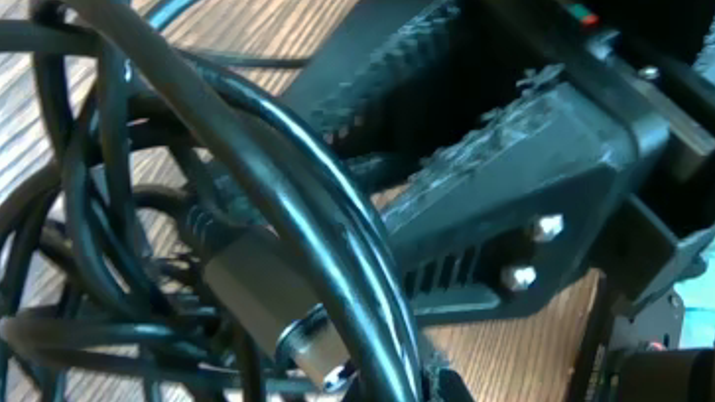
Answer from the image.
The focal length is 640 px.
The camera is separated from the spot at (647, 292) by 14.2 centimetres.
The estimated depth of the spot at (556, 10) from the camera is 13.0 centimetres.
Relative to the camera, the spot at (712, 115) sits at a depth of 11.9 centimetres.
From the viewpoint of this photo, the spot at (377, 332) is 7.9 centimetres away.
Measured from the camera, the spot at (400, 237) is 11.2 centimetres away.
As far as I can tell, the spot at (562, 99) is 11.5 centimetres from the camera.
